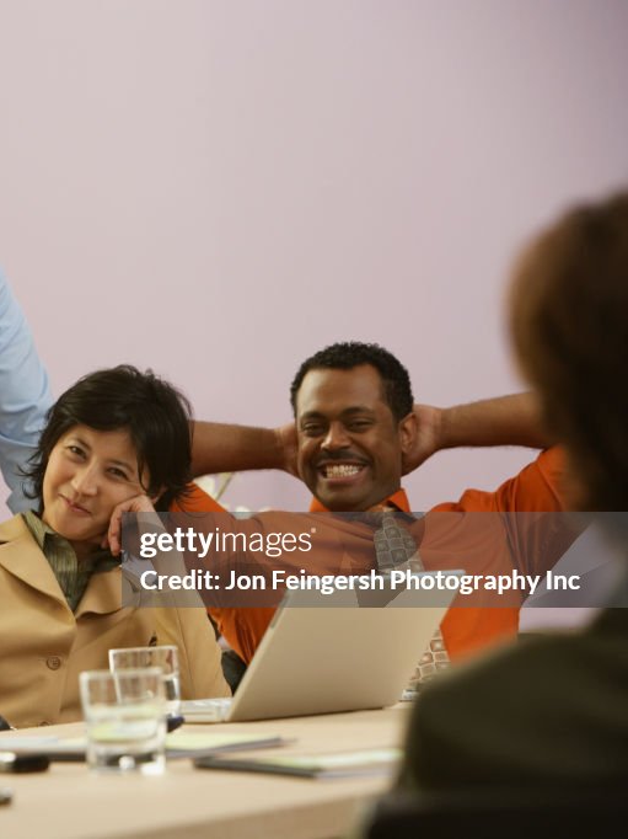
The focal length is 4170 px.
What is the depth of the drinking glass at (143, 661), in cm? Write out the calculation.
Endpoints: (171, 645), (171, 718)
True size ~ 8.3 cm
Size in the image = 718 - 645 = 73 px
Depth = focal length * true size / size in the image = 4170 * 8.3 / 73 = 474.1 cm
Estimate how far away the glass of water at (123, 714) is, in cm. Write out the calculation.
Endpoints: (123, 670), (123, 771)
True size ~ 10.8 cm
Size in the image = 771 - 670 = 101 px
Depth = focal length * true size / size in the image = 4170 * 10.8 / 101 = 445.9 cm
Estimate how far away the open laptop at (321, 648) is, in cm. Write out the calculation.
Endpoints: (187, 719), (459, 574)
True size ~ 35.3 cm
Size in the image = sqrt((459 - 187)**2 + (719 - 574)**2) = 308 px
Depth = focal length * true size / size in the image = 4170 * 35.3 / 308 = 477.9 cm
